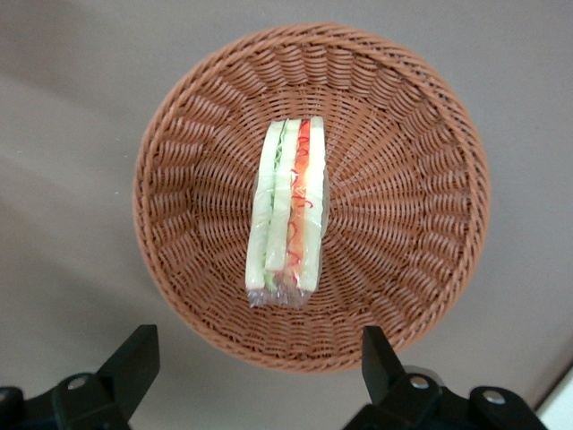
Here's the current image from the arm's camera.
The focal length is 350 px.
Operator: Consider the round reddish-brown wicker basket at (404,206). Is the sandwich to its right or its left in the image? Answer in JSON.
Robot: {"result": "left"}
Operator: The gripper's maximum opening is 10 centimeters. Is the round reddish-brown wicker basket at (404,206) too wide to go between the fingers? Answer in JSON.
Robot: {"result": true}
